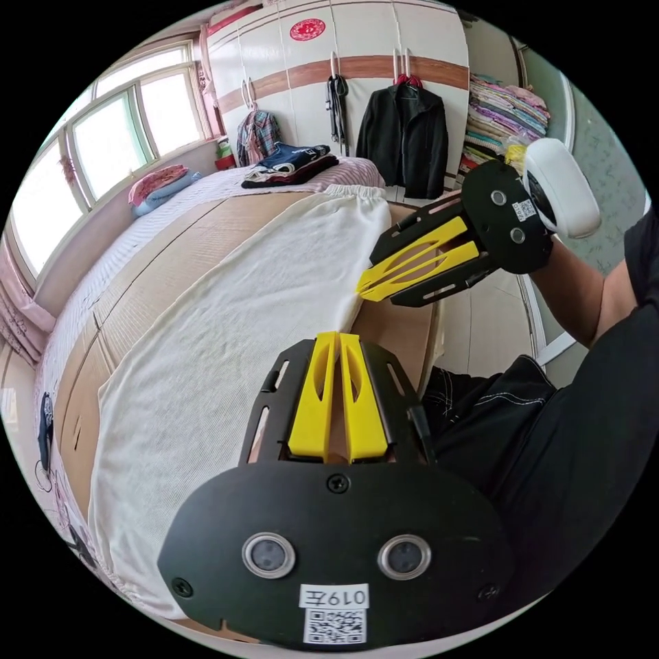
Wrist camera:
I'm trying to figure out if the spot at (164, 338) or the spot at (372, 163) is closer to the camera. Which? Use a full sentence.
Comparing the spot at (164, 338) and the spot at (372, 163), the smaller distance from the camera belongs to the spot at (164, 338).
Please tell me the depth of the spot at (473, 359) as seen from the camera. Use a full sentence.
The depth of the spot at (473, 359) is 1.109 m.
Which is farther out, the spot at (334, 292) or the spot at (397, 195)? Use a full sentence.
Between the spot at (334, 292) and the spot at (397, 195), the more distant from the lens is the spot at (397, 195).
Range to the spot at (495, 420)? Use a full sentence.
The spot at (495, 420) appears at a camera distance of 0.191 m.
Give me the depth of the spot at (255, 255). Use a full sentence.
In camera coordinates, the spot at (255, 255) has a depth of 0.424 m.
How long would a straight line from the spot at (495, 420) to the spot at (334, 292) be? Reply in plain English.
Straight-line distance, the spot at (495, 420) to the spot at (334, 292): 0.329 m.
